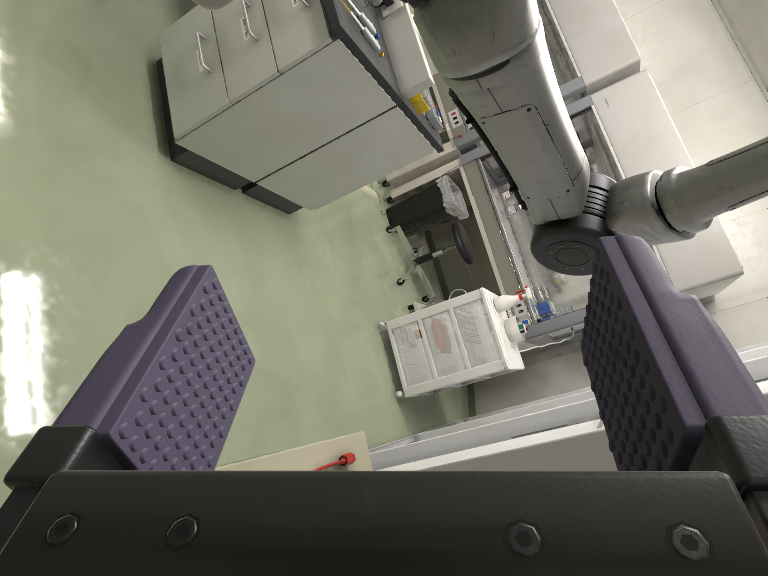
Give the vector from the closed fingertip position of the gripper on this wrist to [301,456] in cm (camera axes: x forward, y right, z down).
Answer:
(44.4, -10.2, 19.4)

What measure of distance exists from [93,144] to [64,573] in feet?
5.619

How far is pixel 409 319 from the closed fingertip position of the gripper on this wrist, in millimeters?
2631

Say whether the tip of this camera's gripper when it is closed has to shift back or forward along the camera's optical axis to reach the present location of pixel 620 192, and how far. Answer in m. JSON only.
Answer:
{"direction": "forward", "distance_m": 0.406}

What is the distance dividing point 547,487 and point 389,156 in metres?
2.122

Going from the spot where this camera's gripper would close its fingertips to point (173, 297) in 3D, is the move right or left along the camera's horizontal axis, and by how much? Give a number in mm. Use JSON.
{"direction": "left", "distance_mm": 55}

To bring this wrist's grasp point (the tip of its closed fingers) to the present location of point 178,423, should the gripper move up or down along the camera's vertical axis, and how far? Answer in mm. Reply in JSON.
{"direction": "down", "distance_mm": 25}

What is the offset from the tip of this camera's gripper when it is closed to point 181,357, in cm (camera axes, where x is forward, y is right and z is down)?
(-2.0, -5.1, 1.1)

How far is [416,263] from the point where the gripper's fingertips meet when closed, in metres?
3.429

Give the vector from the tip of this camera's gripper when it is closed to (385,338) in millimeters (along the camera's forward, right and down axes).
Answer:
(2753, 4, 294)

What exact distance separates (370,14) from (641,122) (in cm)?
201.8

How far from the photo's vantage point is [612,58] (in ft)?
10.171

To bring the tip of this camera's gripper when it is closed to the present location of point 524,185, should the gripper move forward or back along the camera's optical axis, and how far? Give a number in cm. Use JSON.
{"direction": "forward", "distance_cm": 39.5}

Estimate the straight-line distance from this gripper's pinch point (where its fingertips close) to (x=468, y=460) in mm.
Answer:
599

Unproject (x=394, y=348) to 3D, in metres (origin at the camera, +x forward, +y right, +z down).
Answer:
(2.768, 0.060, 0.345)

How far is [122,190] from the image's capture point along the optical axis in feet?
4.968

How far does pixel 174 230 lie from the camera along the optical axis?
165.3 cm

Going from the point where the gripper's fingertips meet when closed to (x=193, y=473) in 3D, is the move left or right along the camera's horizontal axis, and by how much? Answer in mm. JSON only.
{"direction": "left", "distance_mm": 32}

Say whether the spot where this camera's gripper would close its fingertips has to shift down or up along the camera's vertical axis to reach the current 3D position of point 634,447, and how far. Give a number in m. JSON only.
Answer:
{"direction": "down", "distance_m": 0.026}

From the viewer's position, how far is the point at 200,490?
0.223 feet
